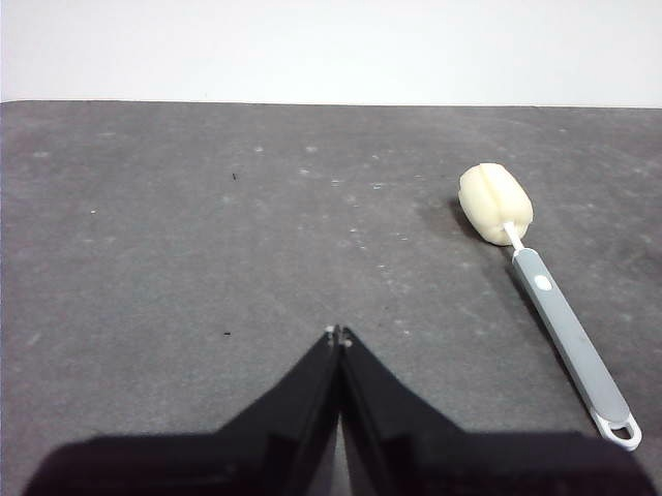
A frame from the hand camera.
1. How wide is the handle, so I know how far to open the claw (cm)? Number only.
1.9
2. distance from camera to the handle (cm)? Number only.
26.0
